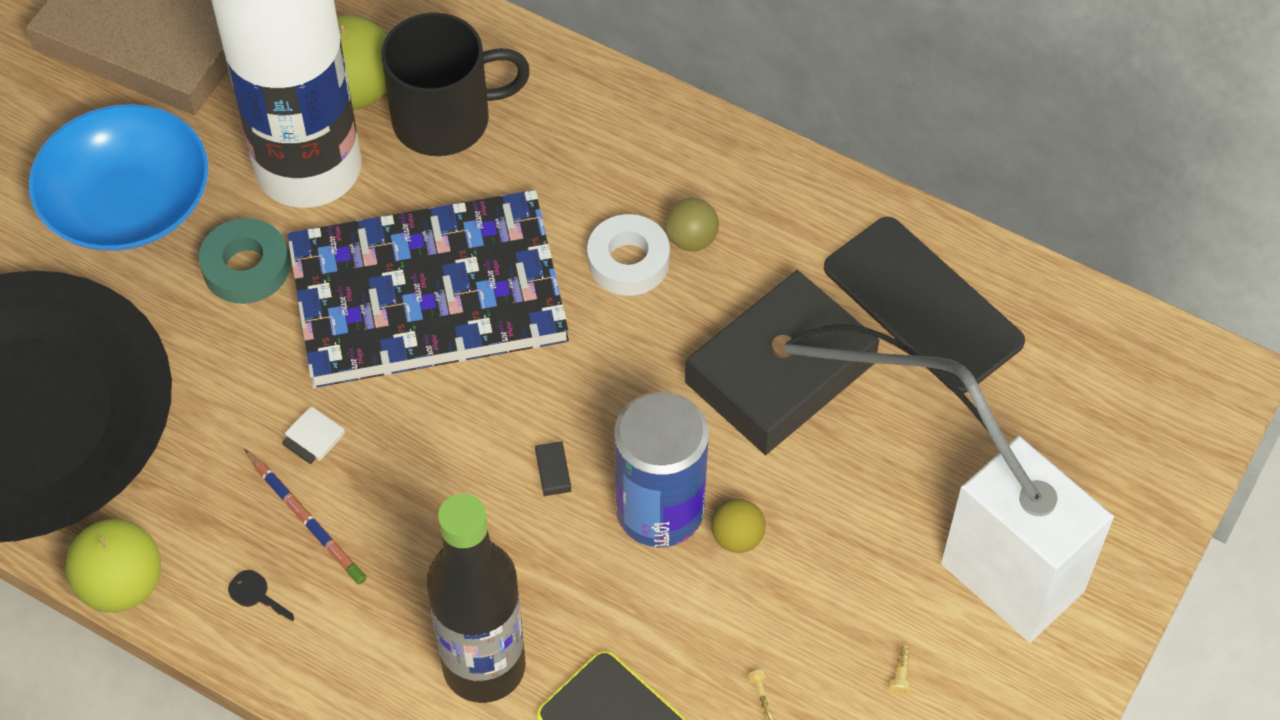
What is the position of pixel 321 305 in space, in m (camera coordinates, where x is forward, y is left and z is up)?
(1.740, 0.248, 0.042)

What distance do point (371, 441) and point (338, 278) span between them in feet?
0.466

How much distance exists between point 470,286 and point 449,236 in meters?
0.051

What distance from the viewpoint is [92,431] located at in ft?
5.564

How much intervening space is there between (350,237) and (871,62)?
1.909ft

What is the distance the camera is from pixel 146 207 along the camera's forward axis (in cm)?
180.4

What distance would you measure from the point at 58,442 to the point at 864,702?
2.080 ft

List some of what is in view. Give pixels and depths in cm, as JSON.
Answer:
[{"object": "ball", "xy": [692, 224], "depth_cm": 175.3}, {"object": "bottle", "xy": [475, 606], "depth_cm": 146.0}]

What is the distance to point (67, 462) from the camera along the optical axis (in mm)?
1682

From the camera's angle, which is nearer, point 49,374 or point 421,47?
point 49,374

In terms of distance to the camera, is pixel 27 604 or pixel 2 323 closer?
pixel 2 323

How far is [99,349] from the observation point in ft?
5.676

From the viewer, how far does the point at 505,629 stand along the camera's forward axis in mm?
1500

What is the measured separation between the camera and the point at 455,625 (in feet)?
4.849

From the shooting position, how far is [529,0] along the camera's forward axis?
231.7 centimetres

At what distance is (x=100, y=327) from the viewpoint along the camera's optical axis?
173.5cm

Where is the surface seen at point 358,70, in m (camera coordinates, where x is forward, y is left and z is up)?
(1.807, 0.227, 0.234)

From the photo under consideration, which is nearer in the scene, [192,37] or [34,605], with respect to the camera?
[192,37]
